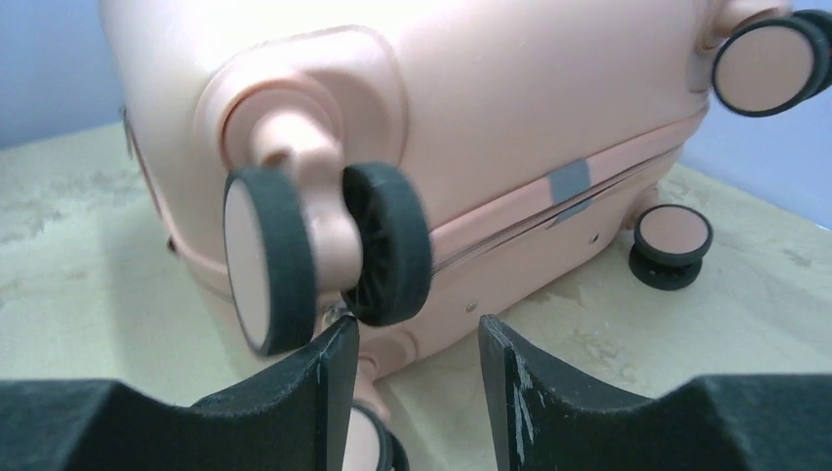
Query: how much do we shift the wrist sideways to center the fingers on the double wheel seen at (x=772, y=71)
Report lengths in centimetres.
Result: 20.3cm to the right.
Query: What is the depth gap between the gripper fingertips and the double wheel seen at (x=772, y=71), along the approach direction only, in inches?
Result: 6.1in ahead.
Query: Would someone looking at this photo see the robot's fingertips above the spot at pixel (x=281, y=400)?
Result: Yes.
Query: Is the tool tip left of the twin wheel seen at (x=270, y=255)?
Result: No.
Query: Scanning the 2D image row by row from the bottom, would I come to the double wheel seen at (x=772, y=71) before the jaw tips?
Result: No.
